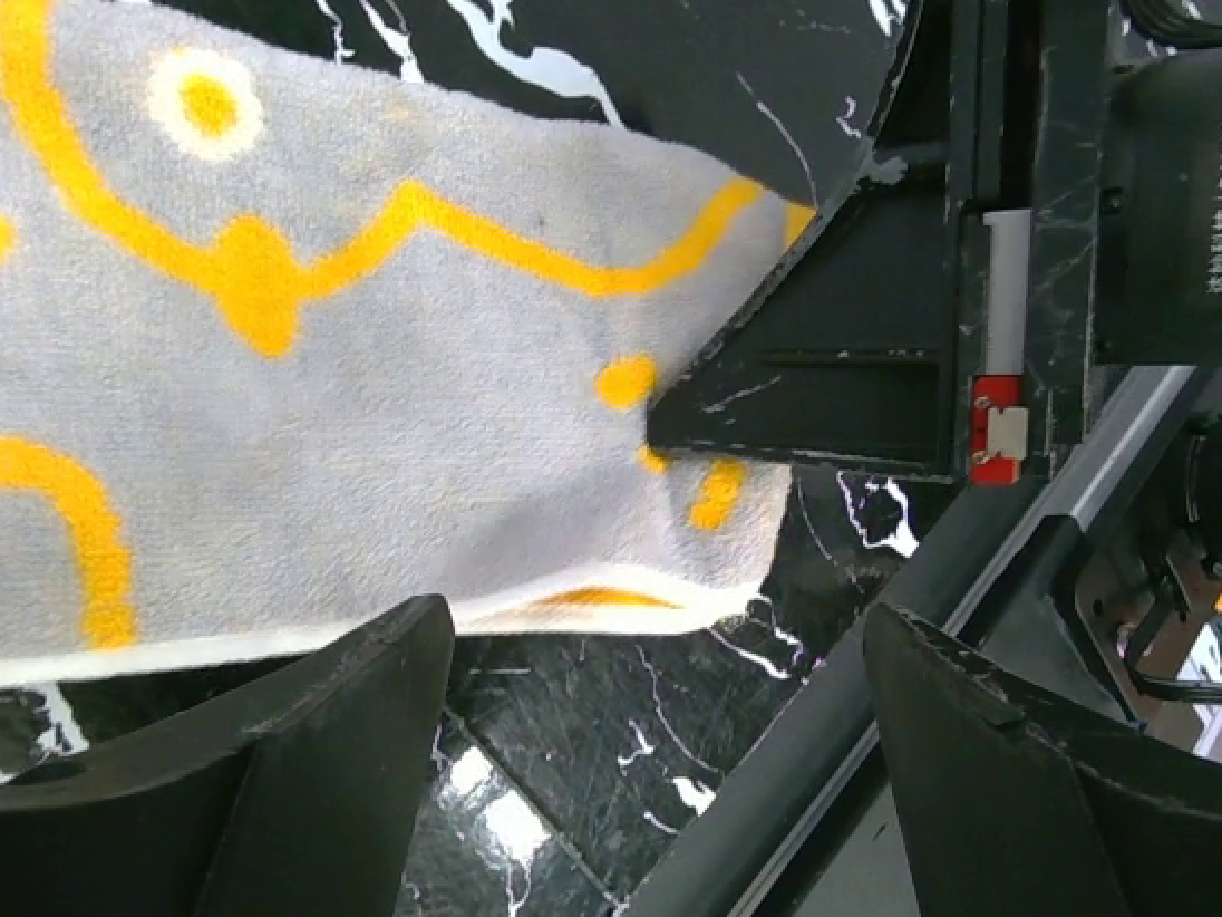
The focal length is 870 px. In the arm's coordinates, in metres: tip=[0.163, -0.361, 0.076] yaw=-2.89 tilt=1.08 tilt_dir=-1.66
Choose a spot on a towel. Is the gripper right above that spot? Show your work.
Towel: pixel (315, 333)
Spot straight below the gripper: (524, 627)
Offset right in the picture ≈ -0.048 m
Offset up in the picture ≈ 0.059 m
Picture right, in the arm's axes = (cos(yaw), sin(yaw)) = (cos(-2.89), sin(-2.89)) = (-0.969, -0.249)
Picture up, in the arm's axes = (-sin(yaw), cos(yaw)) = (0.249, -0.969)
Move = offset right × picture right + offset up × picture up = -0.048 × (-0.969, -0.249) + 0.059 × (0.249, -0.969) = (0.061, -0.045) m
Goal = tip + move = (0.163, -0.361) + (0.061, -0.045) = (0.224, -0.406) m
Length of the move = √(0.061² + (-0.045)²) = 0.076 m
Lined up (within 0.02 m)? 0.076 ≥ 0.02, so no
